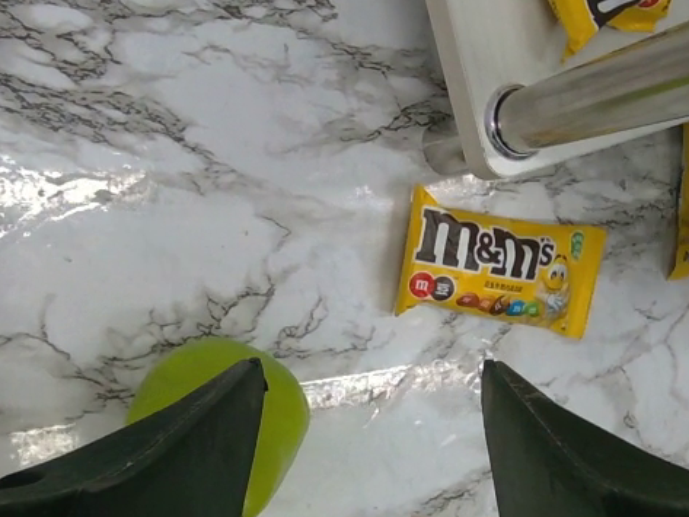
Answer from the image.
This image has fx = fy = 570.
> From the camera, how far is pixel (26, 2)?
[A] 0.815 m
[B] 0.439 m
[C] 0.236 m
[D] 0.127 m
C
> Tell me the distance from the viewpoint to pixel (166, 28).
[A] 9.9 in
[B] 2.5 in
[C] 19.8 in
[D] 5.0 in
A
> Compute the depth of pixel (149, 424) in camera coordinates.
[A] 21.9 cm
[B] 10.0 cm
B
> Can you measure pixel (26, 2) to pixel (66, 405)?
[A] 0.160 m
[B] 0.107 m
A
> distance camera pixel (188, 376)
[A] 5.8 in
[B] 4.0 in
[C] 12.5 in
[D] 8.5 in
D
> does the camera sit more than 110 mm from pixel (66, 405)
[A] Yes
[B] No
A
